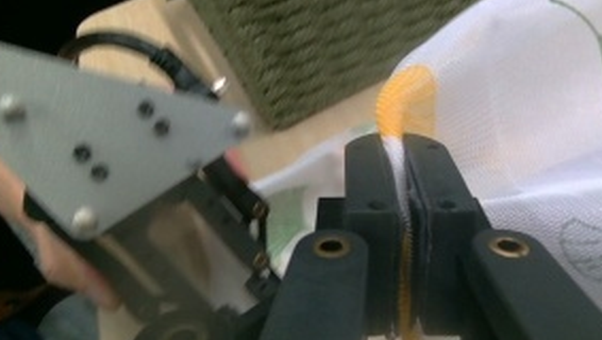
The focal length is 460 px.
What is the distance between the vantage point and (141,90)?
0.143 metres

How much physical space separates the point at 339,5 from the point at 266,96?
7.5cm

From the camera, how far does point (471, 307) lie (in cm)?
7.3

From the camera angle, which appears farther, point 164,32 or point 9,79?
point 164,32

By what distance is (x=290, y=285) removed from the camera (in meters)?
0.064

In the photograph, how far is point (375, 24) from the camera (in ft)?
0.987

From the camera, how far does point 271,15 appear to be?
0.892ft

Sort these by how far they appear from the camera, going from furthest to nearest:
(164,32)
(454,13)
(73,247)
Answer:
(164,32)
(454,13)
(73,247)

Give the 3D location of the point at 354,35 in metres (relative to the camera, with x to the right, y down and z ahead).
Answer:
(0.036, -0.090, 0.300)

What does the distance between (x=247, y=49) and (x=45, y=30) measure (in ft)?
2.168

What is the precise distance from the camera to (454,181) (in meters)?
0.085

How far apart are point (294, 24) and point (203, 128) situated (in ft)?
0.509

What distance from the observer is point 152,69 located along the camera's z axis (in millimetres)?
425

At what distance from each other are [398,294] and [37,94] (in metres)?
0.111

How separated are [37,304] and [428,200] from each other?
50.4 centimetres

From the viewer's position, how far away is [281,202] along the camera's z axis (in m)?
0.272

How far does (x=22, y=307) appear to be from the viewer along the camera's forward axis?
47.5 centimetres

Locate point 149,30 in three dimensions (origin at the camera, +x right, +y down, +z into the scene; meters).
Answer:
(-0.150, -0.140, 0.473)

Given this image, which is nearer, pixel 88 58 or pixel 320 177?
pixel 320 177

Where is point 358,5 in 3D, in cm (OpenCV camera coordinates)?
(3.7, -10.5, 28.8)

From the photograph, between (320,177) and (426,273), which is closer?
(426,273)

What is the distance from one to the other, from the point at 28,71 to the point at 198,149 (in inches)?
1.95

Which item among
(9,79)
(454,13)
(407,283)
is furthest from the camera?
(454,13)
